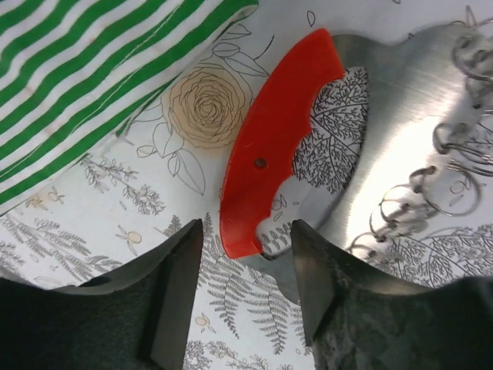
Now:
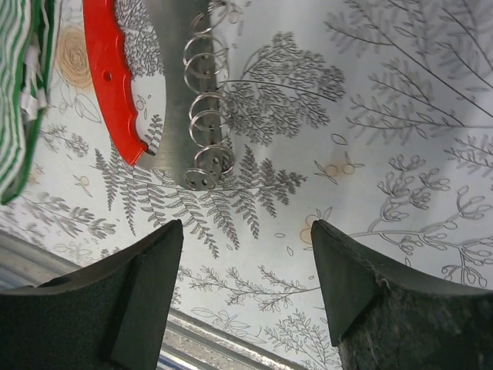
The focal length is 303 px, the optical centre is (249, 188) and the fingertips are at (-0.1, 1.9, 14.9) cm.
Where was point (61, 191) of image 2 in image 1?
[85, 232]
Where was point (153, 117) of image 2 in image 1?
[286, 224]
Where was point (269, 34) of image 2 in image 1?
[480, 221]
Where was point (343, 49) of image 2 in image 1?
out of view
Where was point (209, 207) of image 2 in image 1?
[299, 318]
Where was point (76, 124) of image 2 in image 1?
[158, 178]
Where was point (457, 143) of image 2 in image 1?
out of view
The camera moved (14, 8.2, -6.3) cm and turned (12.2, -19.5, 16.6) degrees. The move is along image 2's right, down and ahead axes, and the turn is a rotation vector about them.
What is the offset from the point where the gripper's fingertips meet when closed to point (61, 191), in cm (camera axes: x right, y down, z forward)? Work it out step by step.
Same point in image 1: (85, 232)
Lens distortion: small
Without the rotation = (85, 232) rotated by (-12.2, 19.5, -16.6) degrees = (221, 322)
Shift in x = 221 - 61 = 160 px
Pixels from centre = 221 - 249 = -28 px
Depth = (focal length * move right - pixels from centre * move ahead) / shift = (303 * 14 - (-28) * (-6.3)) / 160 = (4242 - 176.4) / 160 = 4065.6 / 160 = 25.4 cm
Right of the camera: about -16.0 cm
Down from the camera: about 0.3 cm
From the fingertips = (right, down, depth) - fingertips = (-16.0, 0.3, 25.4) - (-0.1, 1.9, 14.9) = (-15.9, -1.6, 10.5) cm
Is that point where the fingertips would close? no
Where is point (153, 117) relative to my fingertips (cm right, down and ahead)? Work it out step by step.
Same point in image 1: (286, 224)
Lens distortion: small
Without the rotation = (286, 224) rotated by (-12.2, 19.5, -16.6) degrees = (425, 269)
Shift in x = 425 - 153 = 272 px
Pixels from centre = 425 - 249 = 176 px
Depth = (focal length * move right - pixels from centre * move ahead) / shift = (303 * 14 - 176 * (-6.3)) / 272 = (4242 - (-1108.8)) / 272 = 5350.8 / 272 = 19.7 cm
Right of the camera = (x - centre x) * depth / focal length = (153 - 249) * 19.7 / 303 = -6.2 cm
Down from the camera = (y - centre y) * depth / focal length = (117 - 188) * 19.7 / 303 = -4.6 cm
From the fingertips = (right, down, depth) - fingertips = (-6.2, -4.6, 19.7) - (-0.1, 1.9, 14.9) = (-6.1, -6.5, 4.8) cm
Is that point where the fingertips would close? no
